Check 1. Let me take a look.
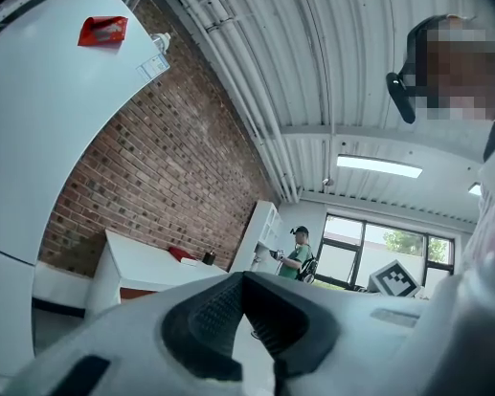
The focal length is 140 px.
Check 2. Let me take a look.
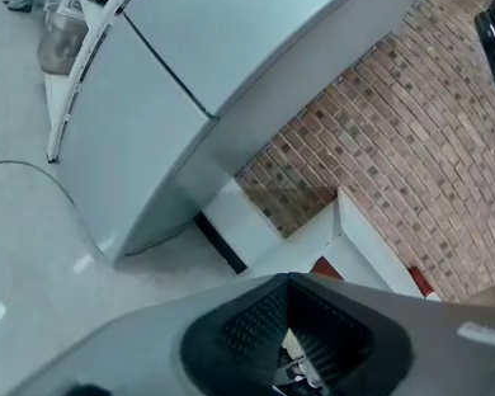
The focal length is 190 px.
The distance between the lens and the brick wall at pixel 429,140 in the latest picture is 62 centimeters.
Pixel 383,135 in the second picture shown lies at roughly 71 centimeters from the camera.
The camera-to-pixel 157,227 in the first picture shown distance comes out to 110 centimeters.
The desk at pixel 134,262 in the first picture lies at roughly 59 centimeters from the camera.
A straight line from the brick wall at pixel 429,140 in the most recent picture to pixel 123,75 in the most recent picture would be 119 centimeters long.
